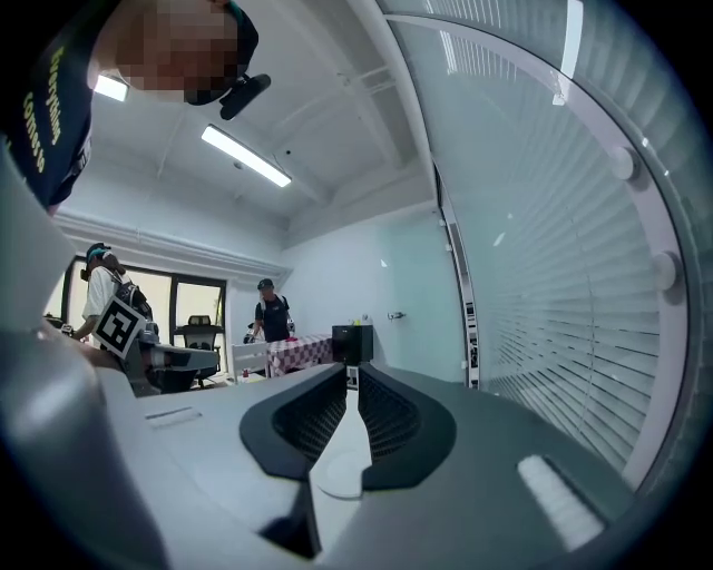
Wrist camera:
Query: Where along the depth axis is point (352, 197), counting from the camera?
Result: 111.1 inches
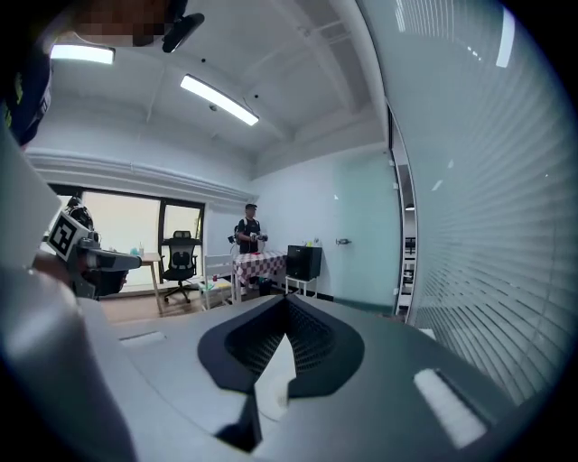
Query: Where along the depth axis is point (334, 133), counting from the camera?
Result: 85.1 inches
